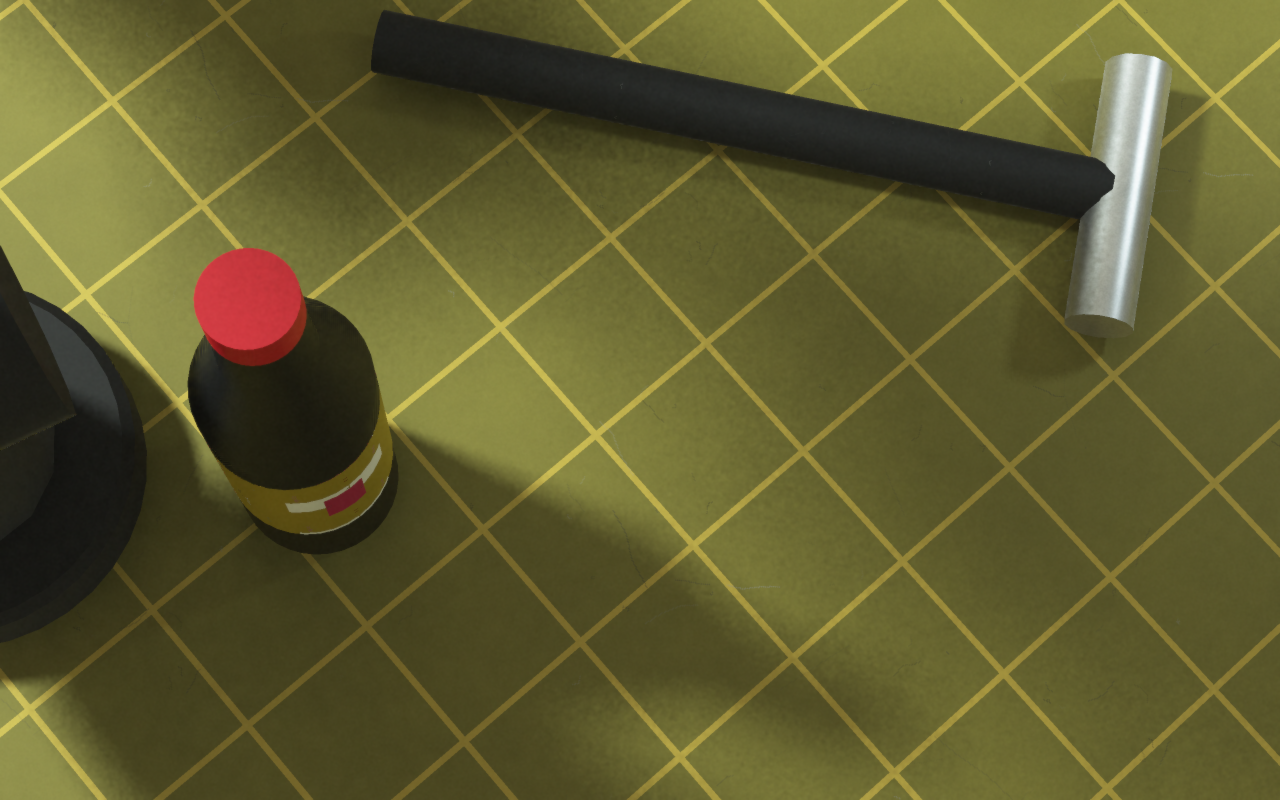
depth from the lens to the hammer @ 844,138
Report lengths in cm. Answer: Looks like 87.7 centimeters.
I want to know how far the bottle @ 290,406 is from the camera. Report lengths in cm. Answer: Close to 68.8 centimeters.
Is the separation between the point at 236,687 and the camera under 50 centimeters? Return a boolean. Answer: false
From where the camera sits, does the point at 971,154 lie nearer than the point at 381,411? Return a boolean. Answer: false
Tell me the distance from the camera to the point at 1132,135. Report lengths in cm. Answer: It's roughly 88.1 centimeters from the lens.
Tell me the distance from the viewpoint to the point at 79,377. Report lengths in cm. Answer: Depth: 82.7 centimeters.
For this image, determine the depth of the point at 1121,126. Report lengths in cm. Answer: I'd estimate 88.3 centimeters.
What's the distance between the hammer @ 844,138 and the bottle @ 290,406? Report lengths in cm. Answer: The distance is about 28.5 centimeters.
